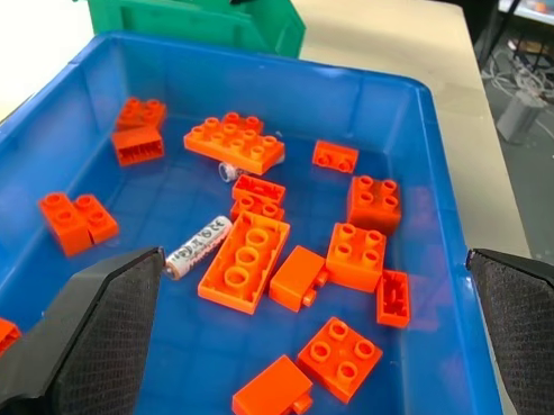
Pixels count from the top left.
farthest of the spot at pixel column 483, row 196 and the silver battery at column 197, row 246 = the spot at pixel column 483, row 196
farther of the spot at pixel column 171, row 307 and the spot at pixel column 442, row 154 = the spot at pixel column 442, row 154
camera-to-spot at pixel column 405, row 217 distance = 26.4 centimeters
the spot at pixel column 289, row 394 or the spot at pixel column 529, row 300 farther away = the spot at pixel column 289, row 394
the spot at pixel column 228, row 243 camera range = 24.1 centimeters
